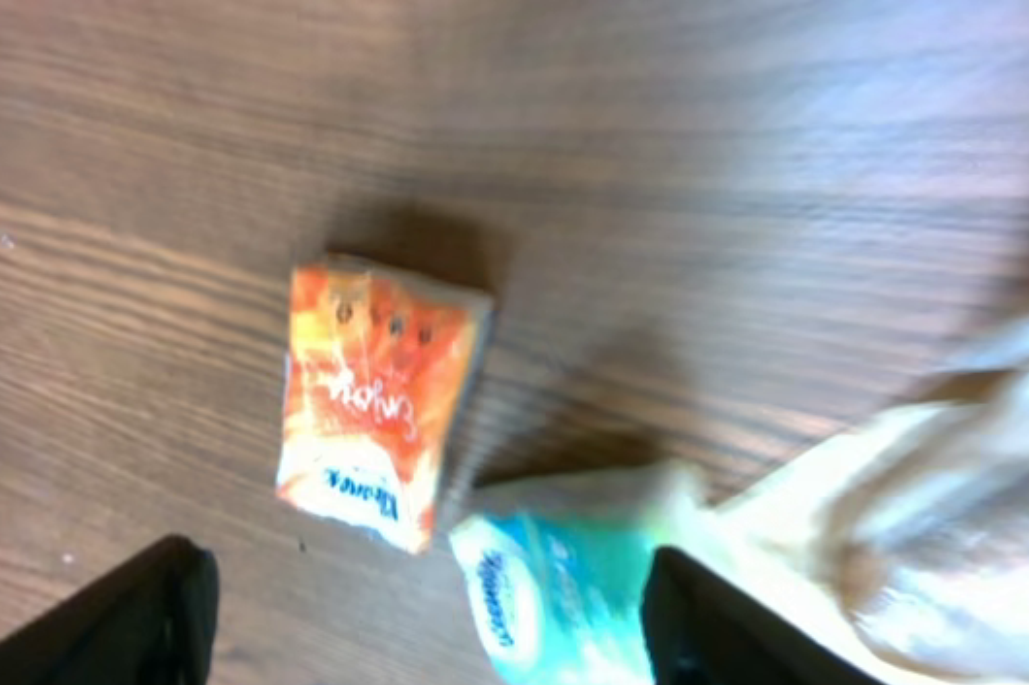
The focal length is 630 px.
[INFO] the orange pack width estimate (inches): 1.9
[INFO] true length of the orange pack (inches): 3.0
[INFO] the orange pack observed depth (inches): 6.5
